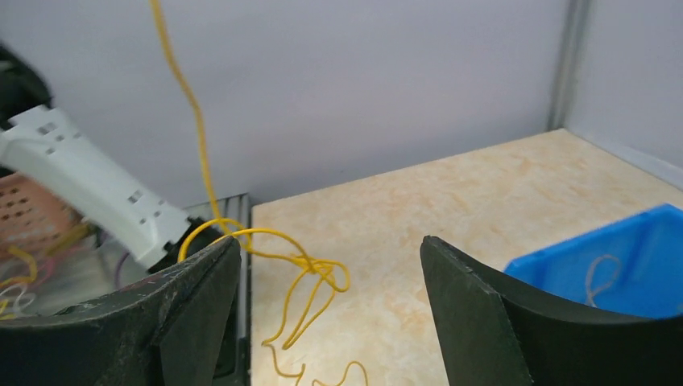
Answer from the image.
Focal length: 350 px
After going 270 mm forward, am I still short of the blue bin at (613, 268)? Reply YES or NO.
Answer:
NO
How much left-right adjustment before the fingers are lined up with the blue bin?
Answer:
323 mm to the right
